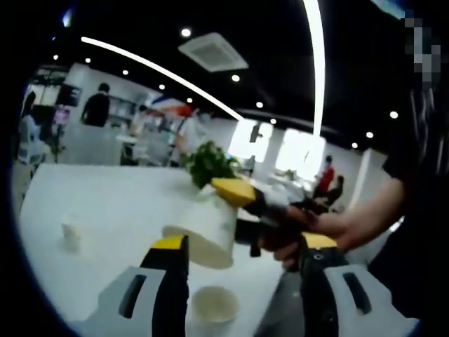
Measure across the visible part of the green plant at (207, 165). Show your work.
Physical size ≈ 23.3 cm
Edges: (191, 175), (225, 156)
Apparent size = √((225 − 191)² + (175 − 156)²) = 39 px
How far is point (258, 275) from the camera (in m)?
0.366
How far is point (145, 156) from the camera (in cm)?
227.1
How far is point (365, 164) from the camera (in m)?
3.699
